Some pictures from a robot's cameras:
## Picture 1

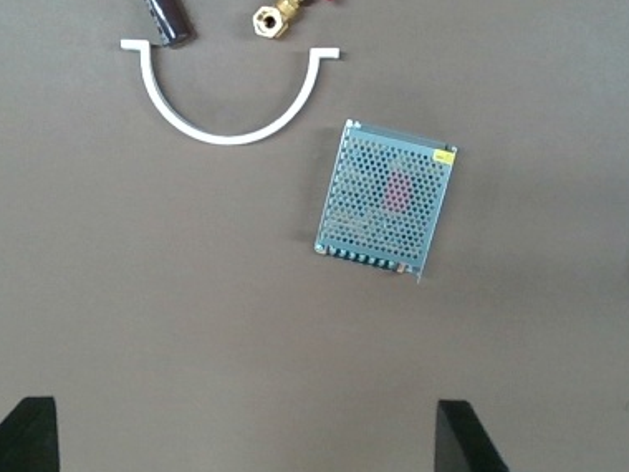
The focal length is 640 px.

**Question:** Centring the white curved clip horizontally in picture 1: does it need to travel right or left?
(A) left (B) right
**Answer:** (B) right

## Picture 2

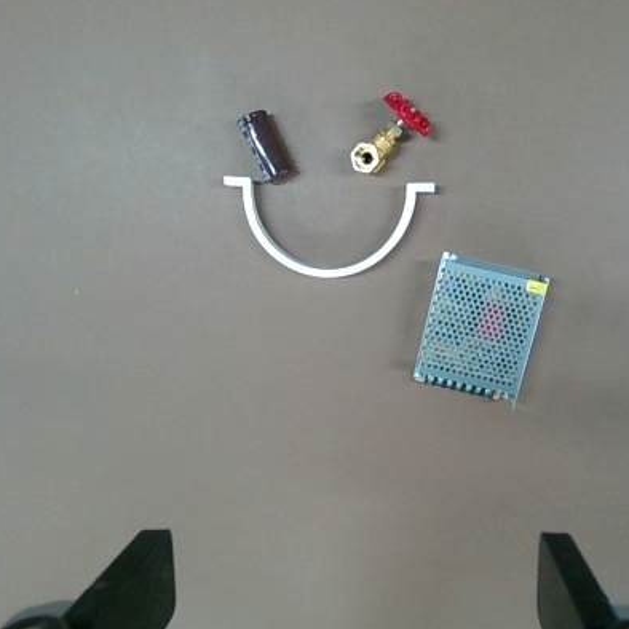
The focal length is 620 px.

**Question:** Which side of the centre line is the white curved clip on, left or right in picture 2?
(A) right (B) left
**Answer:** (A) right

